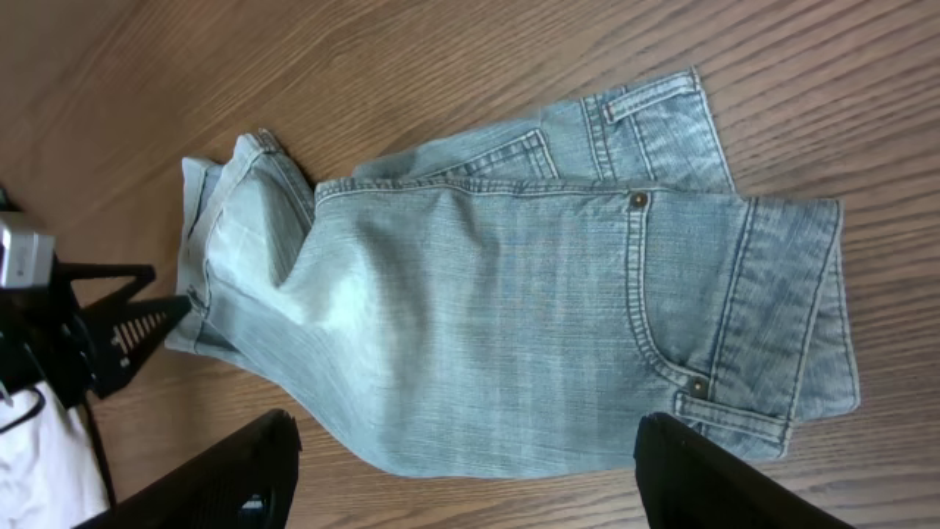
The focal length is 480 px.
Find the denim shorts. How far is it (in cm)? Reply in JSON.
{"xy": [530, 287], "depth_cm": 30.6}
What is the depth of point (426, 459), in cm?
32.7
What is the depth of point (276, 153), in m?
0.395
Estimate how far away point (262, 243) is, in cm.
37.0
